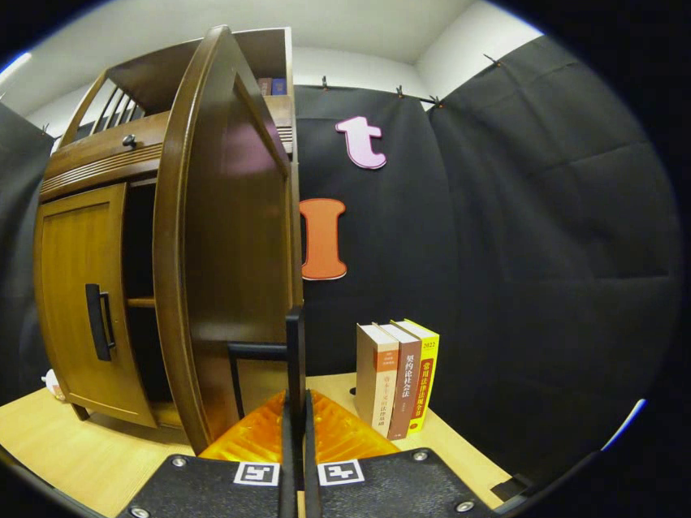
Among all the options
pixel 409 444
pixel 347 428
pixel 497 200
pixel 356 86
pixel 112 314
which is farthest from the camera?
pixel 356 86

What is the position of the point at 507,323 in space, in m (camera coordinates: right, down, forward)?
(0.565, 0.232, 0.739)

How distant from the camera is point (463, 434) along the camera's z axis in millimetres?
744

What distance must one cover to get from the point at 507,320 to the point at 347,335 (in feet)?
1.90

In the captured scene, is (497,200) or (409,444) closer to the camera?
(409,444)

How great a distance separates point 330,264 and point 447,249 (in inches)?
18.32

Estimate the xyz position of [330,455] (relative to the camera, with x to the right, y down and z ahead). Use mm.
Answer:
(0, 78, 67)

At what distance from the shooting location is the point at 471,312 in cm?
89.2

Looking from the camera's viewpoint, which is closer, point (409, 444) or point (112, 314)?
point (112, 314)

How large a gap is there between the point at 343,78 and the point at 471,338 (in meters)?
1.44

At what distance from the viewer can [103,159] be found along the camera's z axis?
0.911 ft

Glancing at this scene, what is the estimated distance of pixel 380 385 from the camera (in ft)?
1.35

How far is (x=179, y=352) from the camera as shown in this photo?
9.2 cm

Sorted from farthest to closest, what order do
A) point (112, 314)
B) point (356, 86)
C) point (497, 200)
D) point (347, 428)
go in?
point (356, 86), point (497, 200), point (112, 314), point (347, 428)

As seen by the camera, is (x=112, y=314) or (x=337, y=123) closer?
(x=112, y=314)

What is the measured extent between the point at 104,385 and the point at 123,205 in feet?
1.25

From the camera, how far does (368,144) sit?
966mm

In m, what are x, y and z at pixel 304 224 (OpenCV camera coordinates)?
(-0.135, -0.134, 0.873)

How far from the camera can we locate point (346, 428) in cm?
8.9

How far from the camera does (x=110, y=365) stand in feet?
0.88

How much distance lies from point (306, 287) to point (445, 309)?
541 mm

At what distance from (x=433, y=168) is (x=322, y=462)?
113.6 cm

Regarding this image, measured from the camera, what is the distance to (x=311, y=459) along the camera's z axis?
0.06 m
